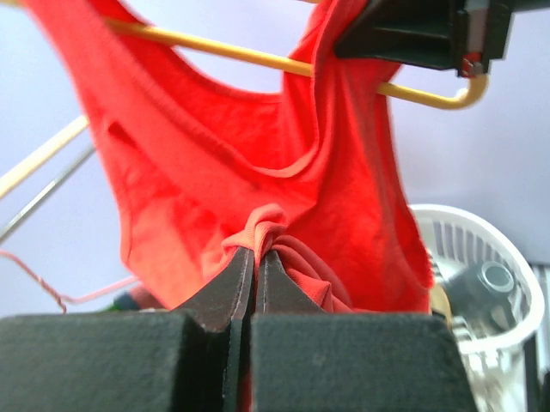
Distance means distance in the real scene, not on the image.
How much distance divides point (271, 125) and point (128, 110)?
10.6 cm

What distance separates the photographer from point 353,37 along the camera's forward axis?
8.43 inches

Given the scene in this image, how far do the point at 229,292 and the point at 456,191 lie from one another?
64.6 cm

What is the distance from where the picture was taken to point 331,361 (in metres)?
0.030

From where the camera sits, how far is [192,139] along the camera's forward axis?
240 mm

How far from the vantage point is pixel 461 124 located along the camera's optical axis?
548 millimetres

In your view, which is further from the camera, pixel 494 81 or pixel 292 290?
pixel 494 81

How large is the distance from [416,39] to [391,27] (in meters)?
0.019

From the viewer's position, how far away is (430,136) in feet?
1.905

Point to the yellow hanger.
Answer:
(216, 48)

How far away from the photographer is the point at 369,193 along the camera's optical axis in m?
0.257

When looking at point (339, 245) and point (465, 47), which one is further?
point (339, 245)

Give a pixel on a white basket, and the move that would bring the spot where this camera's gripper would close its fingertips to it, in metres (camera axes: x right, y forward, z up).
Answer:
[481, 248], offset (0.377, 0.456, -0.051)

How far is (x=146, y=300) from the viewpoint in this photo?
1.263ft

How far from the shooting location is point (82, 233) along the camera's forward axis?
0.678m

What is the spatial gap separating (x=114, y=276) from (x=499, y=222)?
0.795m

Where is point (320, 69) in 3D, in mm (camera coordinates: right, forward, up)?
(30, 232, 97)

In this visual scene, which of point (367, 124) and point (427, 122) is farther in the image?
point (427, 122)

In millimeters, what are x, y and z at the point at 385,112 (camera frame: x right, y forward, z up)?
(82, 253, 74)
